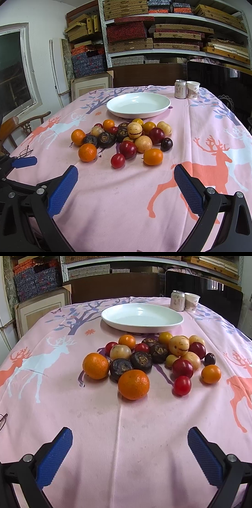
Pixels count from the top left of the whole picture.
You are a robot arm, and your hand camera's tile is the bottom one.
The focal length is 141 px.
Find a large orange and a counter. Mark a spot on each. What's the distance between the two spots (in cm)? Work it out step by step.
Large orange: at (133, 384), depth ≈ 19.2 cm
Counter: at (109, 422), depth ≈ 18.8 cm
Difference across the image ≈ 6.2 cm
Depth difference = 19.2 - 18.8 = 0.4 cm
Distance = sqrt(difference across the image^2 + depth difference^2) = sqrt(6.2^2 + 0.4^2) = 6.2 cm
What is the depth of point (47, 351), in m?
0.304
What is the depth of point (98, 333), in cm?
36.4
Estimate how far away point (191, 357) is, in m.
0.245
